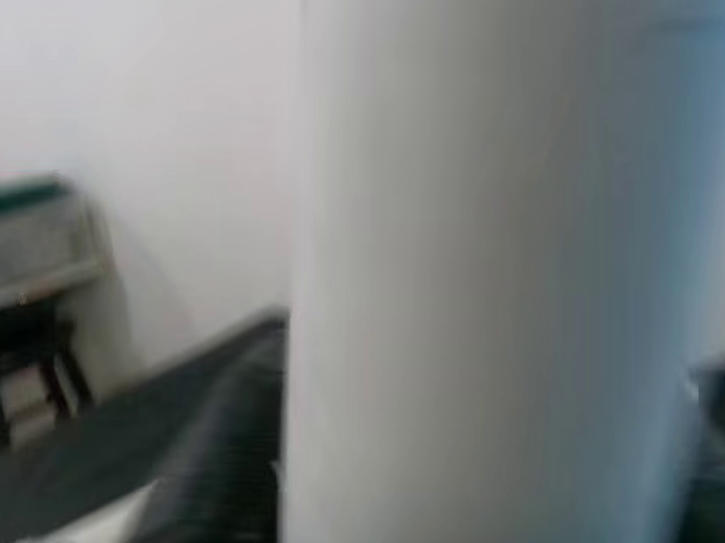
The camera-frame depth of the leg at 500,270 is 6.2 centimetres.
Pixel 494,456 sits 6.7 centimetres from the camera.
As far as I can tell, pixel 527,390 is 6.5 centimetres from the camera.
